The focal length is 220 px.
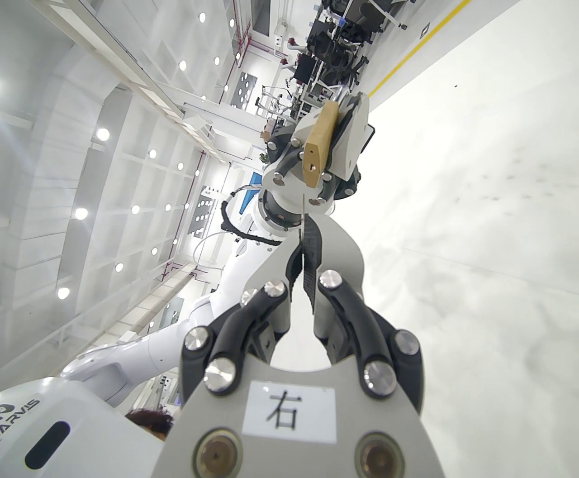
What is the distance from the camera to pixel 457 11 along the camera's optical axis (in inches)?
58.48

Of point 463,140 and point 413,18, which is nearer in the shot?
point 463,140

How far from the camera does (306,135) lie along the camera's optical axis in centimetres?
15.4

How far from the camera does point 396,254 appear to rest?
1.148 feet

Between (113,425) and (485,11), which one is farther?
(485,11)

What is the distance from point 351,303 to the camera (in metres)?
0.08

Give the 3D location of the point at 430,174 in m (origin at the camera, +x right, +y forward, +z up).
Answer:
(0.206, 0.324, 0.082)

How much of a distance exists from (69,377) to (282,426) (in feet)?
2.03

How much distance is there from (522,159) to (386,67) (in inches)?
126.35

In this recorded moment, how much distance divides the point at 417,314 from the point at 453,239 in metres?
0.10

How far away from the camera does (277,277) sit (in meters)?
0.09

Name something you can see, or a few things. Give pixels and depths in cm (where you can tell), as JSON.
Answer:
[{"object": "brass padlock", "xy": [316, 145], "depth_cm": 12.3}, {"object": "thin key", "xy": [302, 217]}]

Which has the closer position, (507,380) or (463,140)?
(507,380)

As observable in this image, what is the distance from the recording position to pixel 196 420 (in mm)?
53

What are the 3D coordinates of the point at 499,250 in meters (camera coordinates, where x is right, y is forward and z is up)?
(0.198, 0.201, -0.021)

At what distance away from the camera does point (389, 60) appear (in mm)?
2594

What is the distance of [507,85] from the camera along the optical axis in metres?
0.23

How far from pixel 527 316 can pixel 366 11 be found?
4311 millimetres
